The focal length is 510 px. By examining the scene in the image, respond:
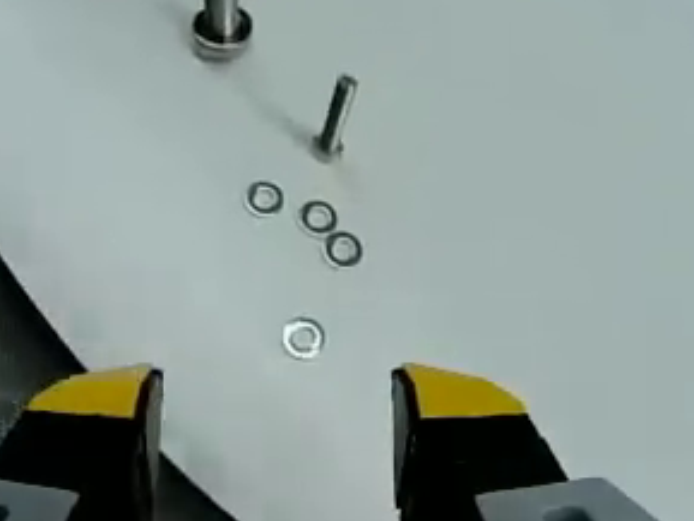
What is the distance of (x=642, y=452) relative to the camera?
0.805 feet

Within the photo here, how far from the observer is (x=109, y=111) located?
0.250 metres

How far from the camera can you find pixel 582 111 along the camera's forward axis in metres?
0.316

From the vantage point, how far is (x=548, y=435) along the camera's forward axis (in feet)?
0.785

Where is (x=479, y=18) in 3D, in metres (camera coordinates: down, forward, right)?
(-0.167, 0.328, 0.101)

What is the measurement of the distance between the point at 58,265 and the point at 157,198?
0.201ft

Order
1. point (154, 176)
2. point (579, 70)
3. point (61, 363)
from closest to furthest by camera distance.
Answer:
point (61, 363), point (154, 176), point (579, 70)

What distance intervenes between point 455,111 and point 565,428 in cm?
19.3

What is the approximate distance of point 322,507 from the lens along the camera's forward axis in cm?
21.0

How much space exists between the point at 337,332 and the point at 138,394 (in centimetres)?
14.8

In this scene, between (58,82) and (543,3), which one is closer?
(58,82)

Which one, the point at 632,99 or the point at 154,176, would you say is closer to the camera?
the point at 154,176

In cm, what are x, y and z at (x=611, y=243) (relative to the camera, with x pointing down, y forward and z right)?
(-0.2, 28.5, 16.3)

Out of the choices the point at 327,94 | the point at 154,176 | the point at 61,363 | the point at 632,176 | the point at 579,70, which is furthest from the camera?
the point at 579,70

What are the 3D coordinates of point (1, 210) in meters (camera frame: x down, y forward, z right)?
(-0.019, 0.219, -0.178)

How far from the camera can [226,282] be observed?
0.769ft

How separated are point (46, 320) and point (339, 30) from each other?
0.801 feet

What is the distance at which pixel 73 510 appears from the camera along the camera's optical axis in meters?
0.061

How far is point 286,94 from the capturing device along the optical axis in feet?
0.902

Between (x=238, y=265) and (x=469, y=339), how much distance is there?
119 millimetres

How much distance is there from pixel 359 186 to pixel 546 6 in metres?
0.240

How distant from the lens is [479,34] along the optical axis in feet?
1.053

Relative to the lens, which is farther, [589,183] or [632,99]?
[632,99]
